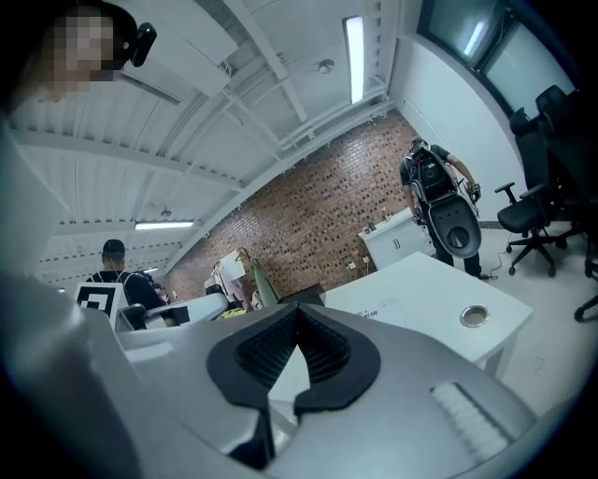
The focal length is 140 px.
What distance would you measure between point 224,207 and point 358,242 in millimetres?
2864

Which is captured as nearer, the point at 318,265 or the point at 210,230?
the point at 318,265

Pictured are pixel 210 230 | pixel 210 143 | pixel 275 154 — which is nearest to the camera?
pixel 210 143

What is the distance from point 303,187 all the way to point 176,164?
202.0cm

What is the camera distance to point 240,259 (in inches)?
94.46

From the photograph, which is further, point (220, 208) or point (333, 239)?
point (220, 208)

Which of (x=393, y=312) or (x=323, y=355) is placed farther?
(x=393, y=312)

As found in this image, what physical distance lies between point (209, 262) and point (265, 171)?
104.71 inches

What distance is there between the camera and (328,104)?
178.5cm

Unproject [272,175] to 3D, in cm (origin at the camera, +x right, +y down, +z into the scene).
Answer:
(-53.3, -112.2, 253.9)

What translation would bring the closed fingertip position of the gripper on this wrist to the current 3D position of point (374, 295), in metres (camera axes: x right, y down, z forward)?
(0.291, 0.181, 0.375)

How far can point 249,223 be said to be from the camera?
109.83 inches

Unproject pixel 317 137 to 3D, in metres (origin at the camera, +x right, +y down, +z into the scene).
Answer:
(0.298, -1.732, 2.211)

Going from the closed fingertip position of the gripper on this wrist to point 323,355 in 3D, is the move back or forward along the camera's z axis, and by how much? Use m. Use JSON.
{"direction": "back", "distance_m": 0.021}

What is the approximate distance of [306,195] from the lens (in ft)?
7.809

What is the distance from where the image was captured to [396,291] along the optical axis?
0.418 meters

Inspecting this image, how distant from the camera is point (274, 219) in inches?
102.69

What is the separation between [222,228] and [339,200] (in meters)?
2.615

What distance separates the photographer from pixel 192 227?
3149 millimetres

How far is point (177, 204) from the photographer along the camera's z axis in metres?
2.261

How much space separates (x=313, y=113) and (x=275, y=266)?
2800 millimetres

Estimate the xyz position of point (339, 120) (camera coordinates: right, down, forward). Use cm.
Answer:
(69.9, -203.6, 206.4)

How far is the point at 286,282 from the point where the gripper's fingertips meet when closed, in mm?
2675

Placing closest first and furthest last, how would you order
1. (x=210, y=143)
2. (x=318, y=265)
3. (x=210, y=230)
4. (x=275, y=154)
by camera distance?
(x=210, y=143) → (x=275, y=154) → (x=318, y=265) → (x=210, y=230)

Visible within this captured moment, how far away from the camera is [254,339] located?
80mm

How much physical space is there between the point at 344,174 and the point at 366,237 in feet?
3.668

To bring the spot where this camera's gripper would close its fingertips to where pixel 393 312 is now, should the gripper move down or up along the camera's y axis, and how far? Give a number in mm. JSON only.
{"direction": "down", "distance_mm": 172}
